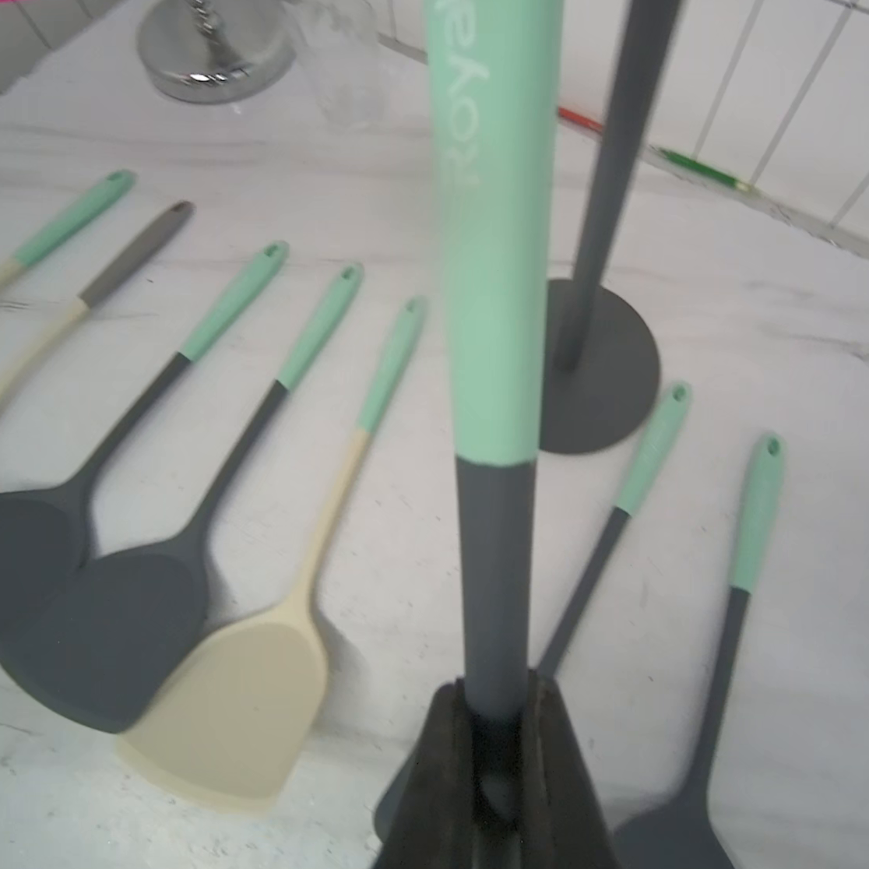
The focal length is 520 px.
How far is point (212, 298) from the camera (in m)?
0.419
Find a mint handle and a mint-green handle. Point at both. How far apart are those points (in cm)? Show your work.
Mint handle: at (673, 405), depth ≈ 38.0 cm
Mint-green handle: at (107, 191), depth ≈ 45.5 cm
Difference across the image ≈ 49.9 cm
Depth difference = 45.5 - 38.0 = 7.5 cm
Straight-line distance = √(difference across the image² + depth difference²) = √(49.9² + 7.5²) = 50.5 cm
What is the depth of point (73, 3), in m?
0.591
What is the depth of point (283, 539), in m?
0.346
